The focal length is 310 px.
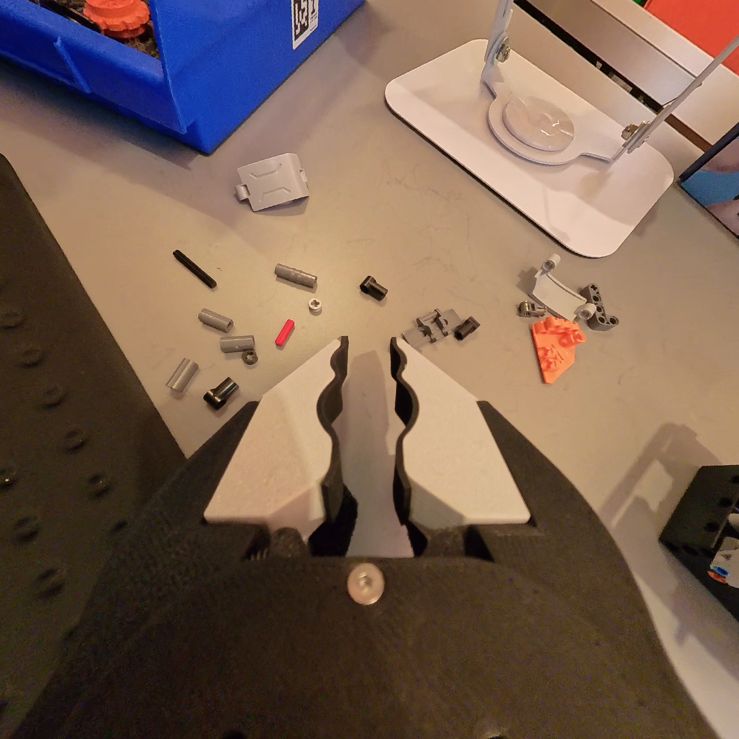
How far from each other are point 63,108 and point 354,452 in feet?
0.969

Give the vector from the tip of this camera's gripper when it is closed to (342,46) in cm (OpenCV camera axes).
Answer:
(-2.4, -27.0, 12.1)

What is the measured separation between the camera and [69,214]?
18.1 cm

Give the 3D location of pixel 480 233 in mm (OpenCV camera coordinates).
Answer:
(79, -97, 222)

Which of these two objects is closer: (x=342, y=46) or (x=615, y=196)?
(x=615, y=196)

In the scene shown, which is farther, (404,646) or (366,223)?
(366,223)

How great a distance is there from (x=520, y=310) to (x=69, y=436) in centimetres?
24.2

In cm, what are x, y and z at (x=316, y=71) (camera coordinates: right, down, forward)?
(-4.4, -24.8, 25.7)

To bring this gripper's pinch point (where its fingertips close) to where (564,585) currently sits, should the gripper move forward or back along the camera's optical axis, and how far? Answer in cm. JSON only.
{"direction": "back", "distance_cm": 9.9}

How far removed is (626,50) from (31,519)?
0.620 metres

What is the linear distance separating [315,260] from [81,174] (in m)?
0.152

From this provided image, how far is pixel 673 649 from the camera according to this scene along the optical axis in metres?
0.146

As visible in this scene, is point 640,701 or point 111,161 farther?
point 111,161

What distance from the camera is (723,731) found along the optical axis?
13.7cm

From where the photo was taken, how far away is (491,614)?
46mm

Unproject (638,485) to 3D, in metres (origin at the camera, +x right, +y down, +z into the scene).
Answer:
(0.149, 0.064, 0.172)

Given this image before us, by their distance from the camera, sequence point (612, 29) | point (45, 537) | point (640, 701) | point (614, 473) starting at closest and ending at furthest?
point (640, 701) < point (45, 537) < point (614, 473) < point (612, 29)

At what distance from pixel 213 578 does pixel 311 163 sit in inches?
9.86

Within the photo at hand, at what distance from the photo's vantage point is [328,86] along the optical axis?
25.3 cm

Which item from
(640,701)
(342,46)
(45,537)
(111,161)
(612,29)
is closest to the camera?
(640,701)

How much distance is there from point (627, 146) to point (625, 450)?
245 millimetres

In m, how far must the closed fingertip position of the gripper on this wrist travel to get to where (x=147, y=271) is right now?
0.135

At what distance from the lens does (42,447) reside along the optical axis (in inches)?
4.80

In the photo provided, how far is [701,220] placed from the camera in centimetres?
25.9

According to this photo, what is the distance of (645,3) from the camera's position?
1.118 metres

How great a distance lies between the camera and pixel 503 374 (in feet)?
0.608

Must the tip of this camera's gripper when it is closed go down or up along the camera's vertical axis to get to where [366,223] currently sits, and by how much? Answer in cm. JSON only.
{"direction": "up", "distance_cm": 8.4}
